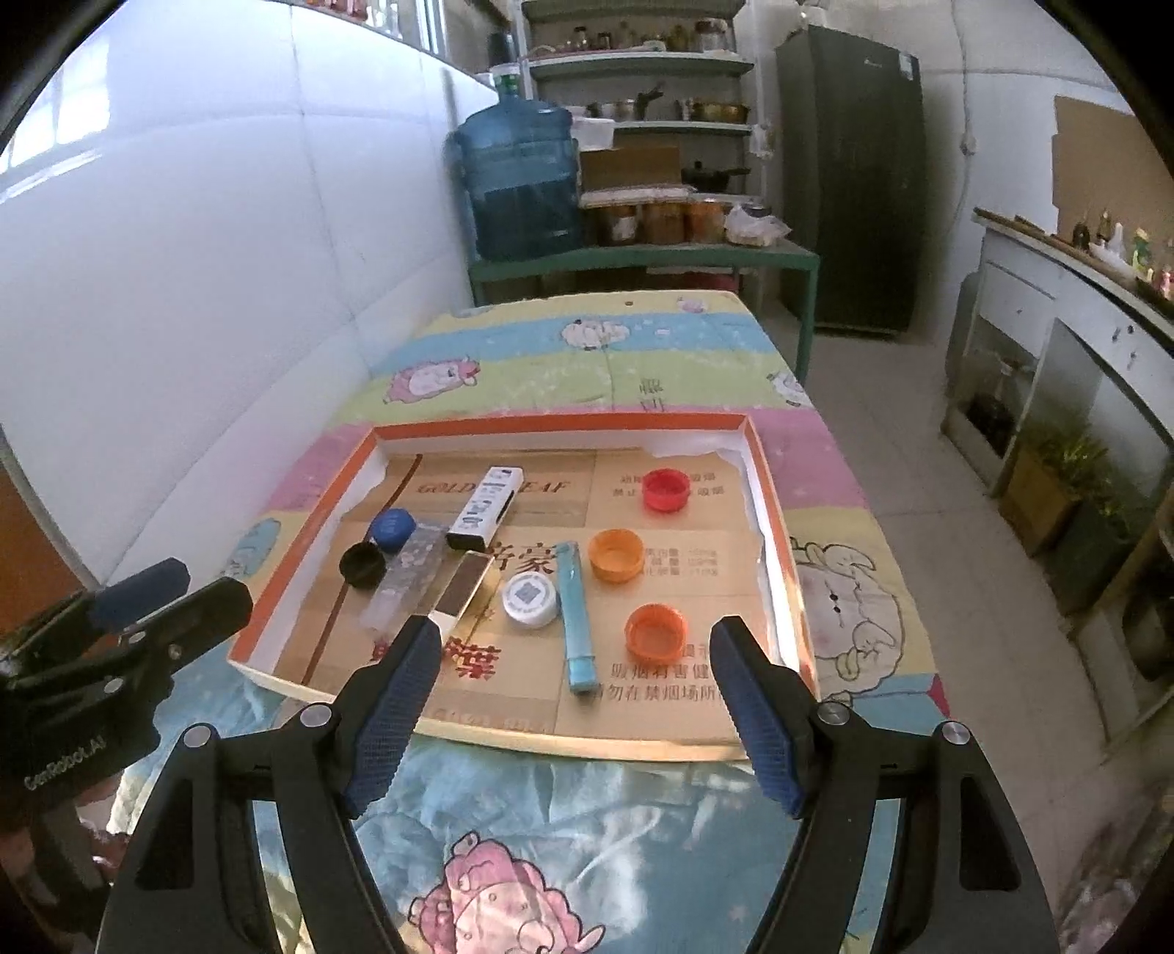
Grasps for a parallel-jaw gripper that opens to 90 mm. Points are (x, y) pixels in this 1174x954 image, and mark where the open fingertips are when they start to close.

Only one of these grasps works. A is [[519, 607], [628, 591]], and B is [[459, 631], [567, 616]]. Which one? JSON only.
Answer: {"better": "A", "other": "finger_hits_object"}

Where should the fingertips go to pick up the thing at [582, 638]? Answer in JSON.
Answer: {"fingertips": [[548, 625], [602, 625]]}

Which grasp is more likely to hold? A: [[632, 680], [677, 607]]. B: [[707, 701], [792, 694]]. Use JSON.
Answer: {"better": "A", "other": "misses"}

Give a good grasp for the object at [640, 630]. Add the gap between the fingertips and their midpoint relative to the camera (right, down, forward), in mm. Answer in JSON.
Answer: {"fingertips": [[613, 639], [699, 640]], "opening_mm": 43, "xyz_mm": [38, 68, 214]}

